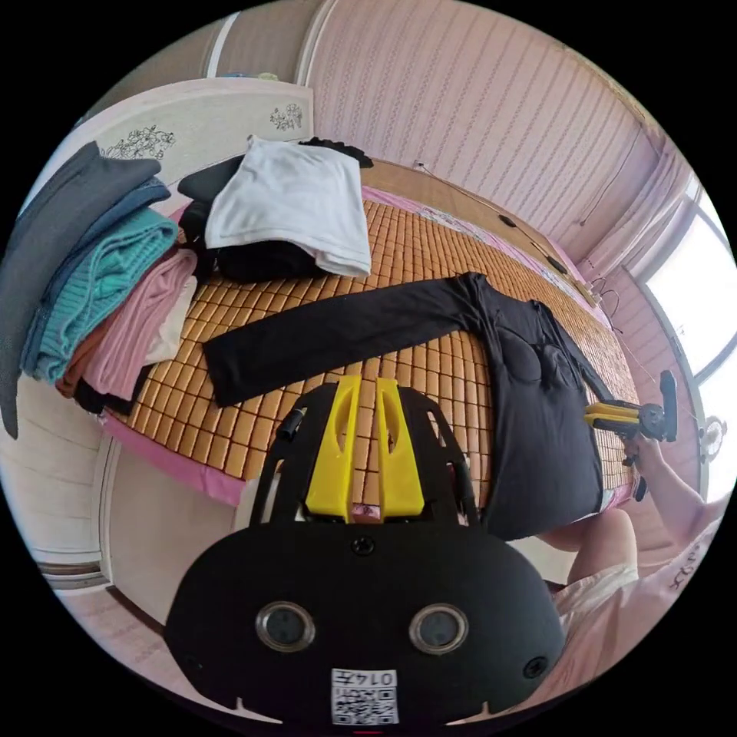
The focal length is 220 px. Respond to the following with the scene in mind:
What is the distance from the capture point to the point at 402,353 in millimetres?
299

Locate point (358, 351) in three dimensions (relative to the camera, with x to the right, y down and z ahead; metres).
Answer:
(-0.018, -0.033, 0.282)

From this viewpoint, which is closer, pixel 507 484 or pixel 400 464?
pixel 400 464

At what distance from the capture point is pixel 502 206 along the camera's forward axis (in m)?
1.18

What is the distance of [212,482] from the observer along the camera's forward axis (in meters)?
0.19

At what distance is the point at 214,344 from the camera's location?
0.24 metres

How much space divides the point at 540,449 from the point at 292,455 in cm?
38.1

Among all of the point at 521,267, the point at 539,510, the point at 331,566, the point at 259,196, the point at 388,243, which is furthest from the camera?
the point at 521,267

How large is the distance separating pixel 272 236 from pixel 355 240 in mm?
114

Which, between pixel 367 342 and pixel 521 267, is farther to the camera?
pixel 521 267

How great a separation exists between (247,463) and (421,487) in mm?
206

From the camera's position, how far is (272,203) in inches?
7.20

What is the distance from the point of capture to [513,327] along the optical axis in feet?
1.31

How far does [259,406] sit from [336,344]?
0.409 feet

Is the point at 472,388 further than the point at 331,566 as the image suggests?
Yes

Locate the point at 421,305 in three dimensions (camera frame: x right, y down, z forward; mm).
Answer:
(84, -122, 350)

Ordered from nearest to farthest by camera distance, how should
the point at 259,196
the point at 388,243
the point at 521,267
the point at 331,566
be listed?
the point at 331,566 → the point at 259,196 → the point at 388,243 → the point at 521,267

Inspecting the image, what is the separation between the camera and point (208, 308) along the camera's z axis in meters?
0.27

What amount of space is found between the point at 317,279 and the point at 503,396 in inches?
13.86

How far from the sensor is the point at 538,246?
897 mm

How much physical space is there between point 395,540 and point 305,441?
0.161 feet

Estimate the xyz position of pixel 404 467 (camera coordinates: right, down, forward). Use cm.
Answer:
(1.2, 3.2, 7.2)

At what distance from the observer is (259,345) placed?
0.838 ft
